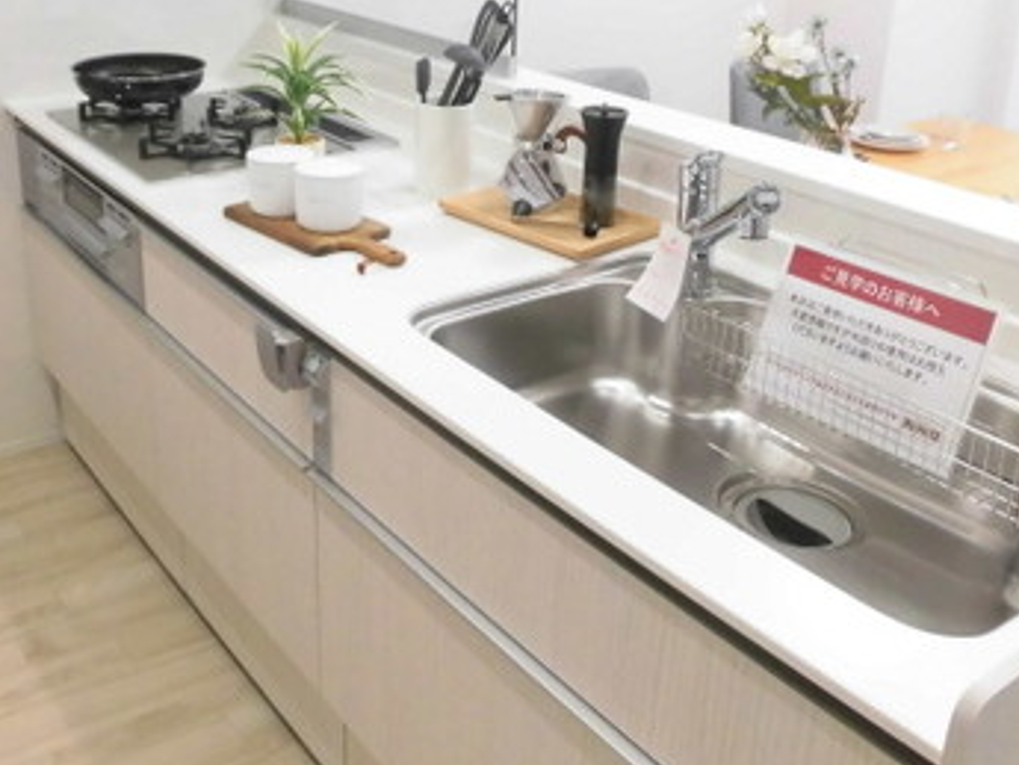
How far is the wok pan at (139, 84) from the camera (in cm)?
238.3
